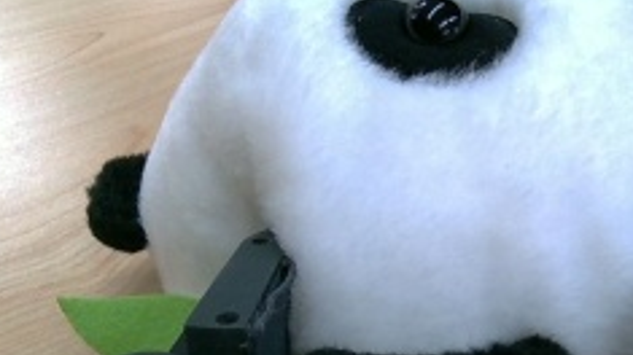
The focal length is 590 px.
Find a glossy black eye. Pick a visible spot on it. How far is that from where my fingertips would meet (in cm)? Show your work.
Where the fingertips would meet: pixel (450, 271), depth: about 11.2 cm
Glossy black eye: pixel (435, 14), depth: about 10.1 cm
Ahead = object depth - fingertip depth = 10.1 - 11.2 = -1.1 cm
Right of the fingertips: about -0.4 cm
Down from the fingertips: about -4.5 cm
Straight-line distance = sqrt(ahead^2 + right^2 + down^2) = sqrt((-1.1)^2 + (-0.4)^2 + (-4.5)^2) = 4.6 cm
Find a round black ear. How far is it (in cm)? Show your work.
Pixel: (114, 213)
Edge pixels: (115, 160), (117, 249)
Apparent size = sqrt((117 - 115)^2 + (249 - 160)^2) = 89 px
True size: about 2.5 cm
Distance = focal length * true size / apparent size = 590 * 2.5 / 89 = 16.6 cm
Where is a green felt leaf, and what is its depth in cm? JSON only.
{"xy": [127, 324], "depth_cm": 13.1}
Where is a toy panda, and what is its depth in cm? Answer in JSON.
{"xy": [507, 114], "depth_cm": 9.5}
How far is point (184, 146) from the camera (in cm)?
10.7
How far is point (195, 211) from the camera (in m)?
0.11
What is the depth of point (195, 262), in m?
0.12
